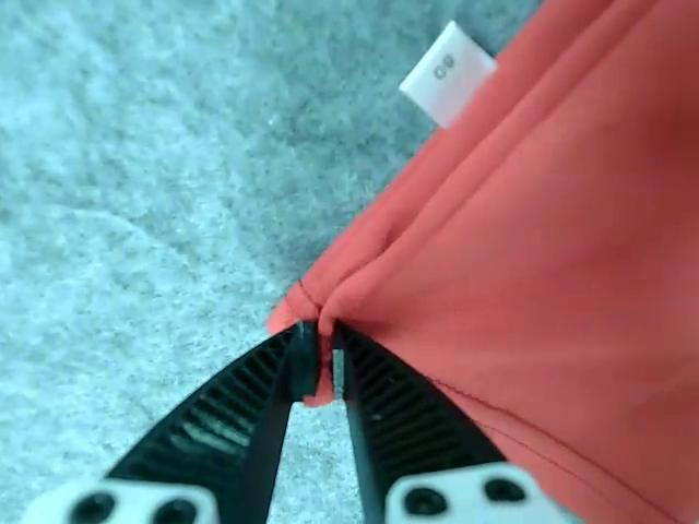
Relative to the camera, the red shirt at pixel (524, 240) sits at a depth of 11.7 centimeters.
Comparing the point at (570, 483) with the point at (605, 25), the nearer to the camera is the point at (605, 25).
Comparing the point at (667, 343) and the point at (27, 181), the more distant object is the point at (667, 343).
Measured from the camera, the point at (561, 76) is 10.1 centimeters away.
